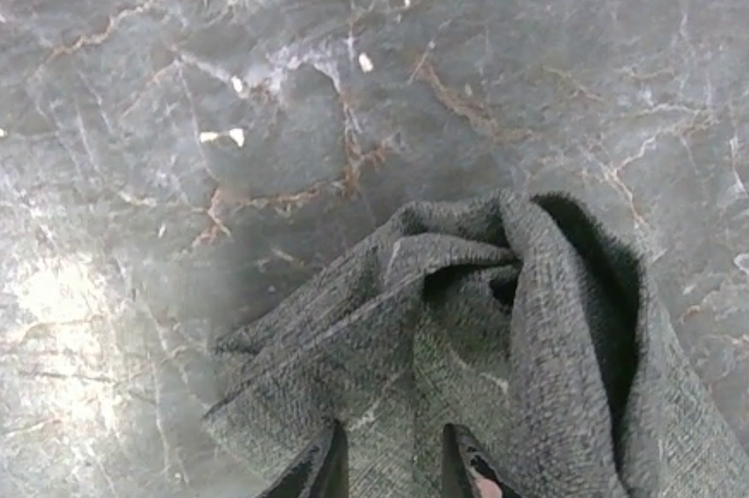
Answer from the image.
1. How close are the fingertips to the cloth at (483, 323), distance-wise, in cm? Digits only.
3.1
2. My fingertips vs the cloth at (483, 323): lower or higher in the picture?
lower
